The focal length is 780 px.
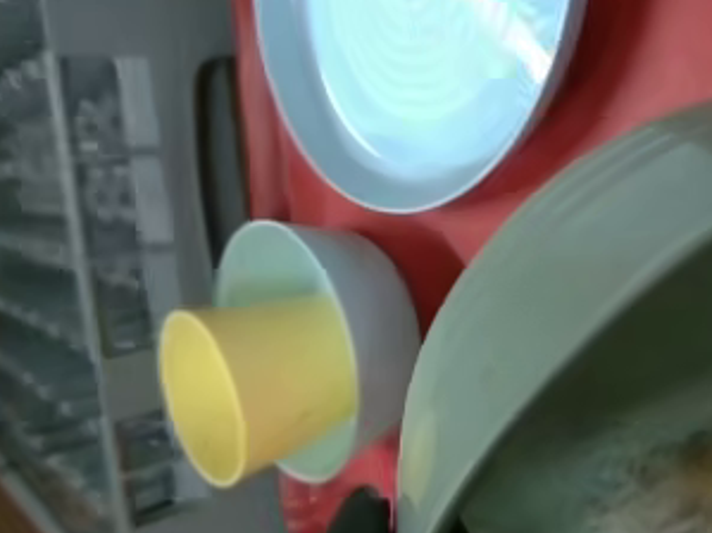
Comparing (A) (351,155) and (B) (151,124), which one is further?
(B) (151,124)

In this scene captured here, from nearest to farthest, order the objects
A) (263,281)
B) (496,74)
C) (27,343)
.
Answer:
(496,74)
(263,281)
(27,343)

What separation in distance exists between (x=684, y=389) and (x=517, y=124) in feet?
0.493

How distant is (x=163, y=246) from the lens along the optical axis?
415 mm

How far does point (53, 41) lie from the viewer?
14.75 inches

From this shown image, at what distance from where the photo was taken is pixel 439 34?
0.947ft

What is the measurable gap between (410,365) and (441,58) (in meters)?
0.126

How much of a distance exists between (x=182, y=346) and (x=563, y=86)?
192mm

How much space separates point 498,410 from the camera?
0.074 meters

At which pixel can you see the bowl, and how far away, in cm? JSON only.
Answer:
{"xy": [596, 289], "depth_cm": 7.4}

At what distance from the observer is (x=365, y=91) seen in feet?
1.088

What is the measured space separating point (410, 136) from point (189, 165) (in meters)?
0.151

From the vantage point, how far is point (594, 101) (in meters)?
0.243

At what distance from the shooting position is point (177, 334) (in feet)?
1.101

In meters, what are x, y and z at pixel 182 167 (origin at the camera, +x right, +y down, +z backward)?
(-0.092, -0.053, -0.415)

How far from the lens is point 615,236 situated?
3.19 inches

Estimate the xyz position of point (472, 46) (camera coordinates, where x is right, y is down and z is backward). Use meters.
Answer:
(0.043, -0.080, -0.275)

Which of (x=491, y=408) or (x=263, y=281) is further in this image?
(x=263, y=281)
